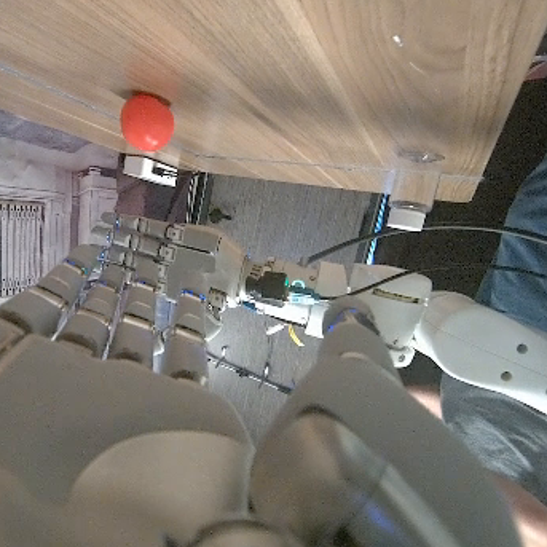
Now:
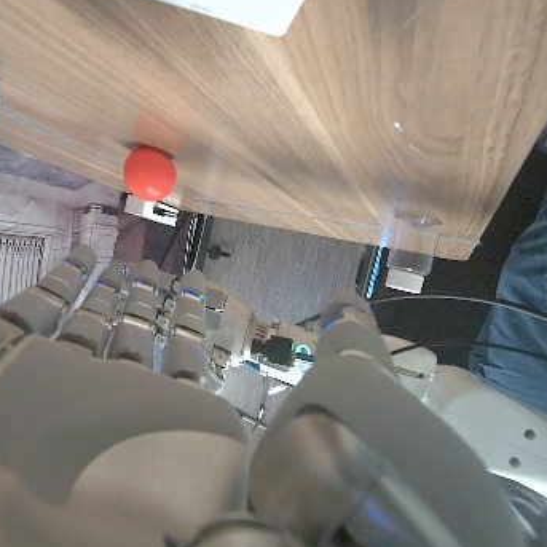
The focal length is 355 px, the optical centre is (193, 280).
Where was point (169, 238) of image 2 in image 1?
[170, 200]
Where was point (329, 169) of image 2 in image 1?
[329, 102]
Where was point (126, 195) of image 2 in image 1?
[124, 156]
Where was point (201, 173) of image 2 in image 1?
[200, 121]
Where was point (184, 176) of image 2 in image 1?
[182, 126]
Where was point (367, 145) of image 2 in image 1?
[367, 68]
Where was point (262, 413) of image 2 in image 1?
[264, 367]
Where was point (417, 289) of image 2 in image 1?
[418, 227]
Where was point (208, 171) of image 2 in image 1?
[206, 118]
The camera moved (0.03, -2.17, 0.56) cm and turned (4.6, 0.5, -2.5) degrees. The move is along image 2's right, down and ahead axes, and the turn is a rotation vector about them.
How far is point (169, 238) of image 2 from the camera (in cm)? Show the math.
Same point in image 1: (170, 200)
Lens distortion: small, but non-square pixels can throw off triangulation
Depth by eye ≈ 104.7 cm
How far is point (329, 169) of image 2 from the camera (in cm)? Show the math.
Same point in image 1: (329, 102)
Lens distortion: small, but non-square pixels can throw off triangulation
Depth by eye ≈ 31.2 cm
